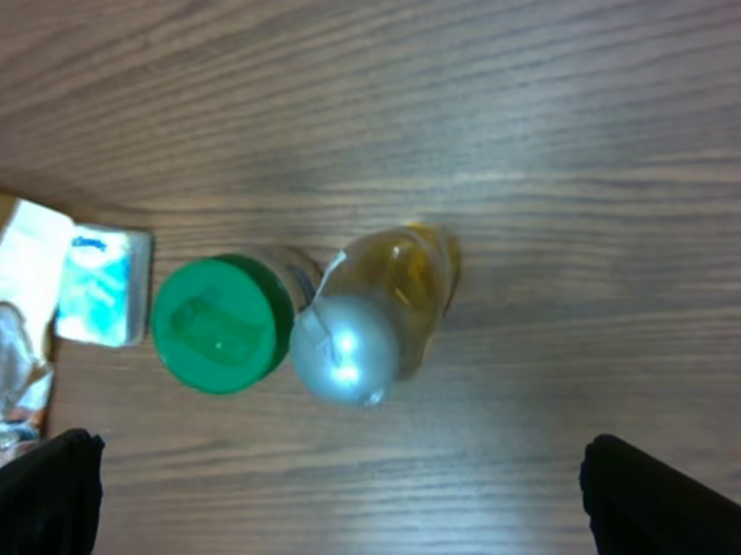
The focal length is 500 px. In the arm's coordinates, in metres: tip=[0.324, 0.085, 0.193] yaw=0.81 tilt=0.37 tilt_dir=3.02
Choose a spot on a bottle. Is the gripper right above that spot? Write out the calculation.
Bottle: pixel (363, 330)
Where the gripper would land: (389, 383)
Error right in the image: about -0.006 m
Error up in the image: about 0.015 m
Image right, in the arm's axes = (cos(yaw), sin(yaw)) = (cos(0.81), sin(0.81)) = (0.689, 0.724)
Image up, in the arm's axes = (-sin(yaw), cos(yaw)) = (-0.724, 0.689)
Move = error right * image right + error up * image up = -0.006 * (0.689, 0.724) + 0.015 * (-0.724, 0.689) = (-0.015, 0.006) m
Target = tip + move = (0.324, 0.085) + (-0.015, 0.006) = (0.309, 0.091) m
Distance to move = sqrt((-0.015)^2 + 0.006^2) = 0.016 m
Lined up (within 0.02 m)? 0.016 < 0.02, so yes
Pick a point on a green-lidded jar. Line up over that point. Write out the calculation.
Green-lidded jar: pixel (232, 298)
Where the gripper would land: (389, 383)
Error right in the image: about -0.085 m
Error up in the image: about 0.006 m
Image right, in the arm's axes = (cos(yaw), sin(yaw)) = (cos(0.81), sin(0.81)) = (0.689, 0.724)
Image up, in the arm's axes = (-sin(yaw), cos(yaw)) = (-0.724, 0.689)
Move = error right * image right + error up * image up = -0.085 * (0.689, 0.724) + 0.006 * (-0.724, 0.689) = (-0.063, -0.057) m
Target = tip + move = (0.324, 0.085) + (-0.063, -0.057) = (0.261, 0.028) m
Distance to move = sqrt((-0.063)^2 + (-0.057)^2) = 0.085 m
Lined up before moving (within 0.02 m)? 0.085 >= 0.02, so no
